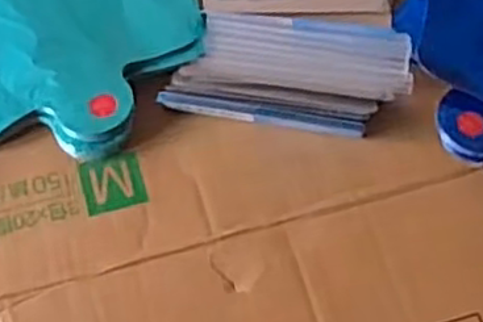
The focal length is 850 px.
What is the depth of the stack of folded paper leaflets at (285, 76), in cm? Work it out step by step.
Opposite edges: (190, 63), (410, 92)
True span: about 12.4 cm
Apparent span = sqrt((410 - 190)^2 + (92 - 63)^2) = 222 px
Distance from the camera = focal length * true span / apparent span = 850 * 12.4 / 222 = 47.5 cm
